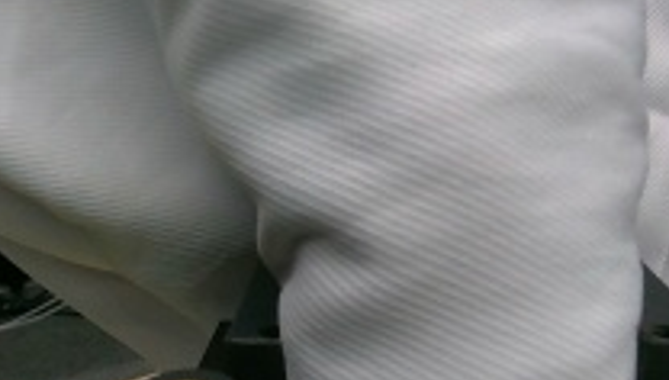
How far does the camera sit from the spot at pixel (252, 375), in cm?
7.6 cm
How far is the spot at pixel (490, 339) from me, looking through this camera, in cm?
6.7 cm
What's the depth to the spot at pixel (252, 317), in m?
0.081 m
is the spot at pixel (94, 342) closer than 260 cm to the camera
Yes
